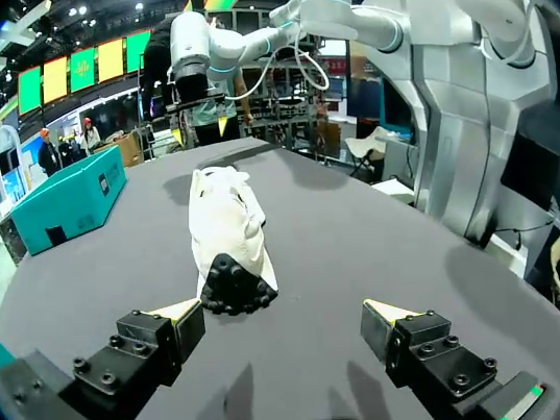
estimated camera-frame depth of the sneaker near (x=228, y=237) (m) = 0.180
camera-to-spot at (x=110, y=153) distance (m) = 0.520
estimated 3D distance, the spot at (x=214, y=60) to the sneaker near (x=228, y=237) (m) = 0.539
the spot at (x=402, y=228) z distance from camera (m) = 0.325
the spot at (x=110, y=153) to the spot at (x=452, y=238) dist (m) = 0.880
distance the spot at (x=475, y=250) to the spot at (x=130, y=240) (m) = 0.605
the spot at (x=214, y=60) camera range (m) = 0.479
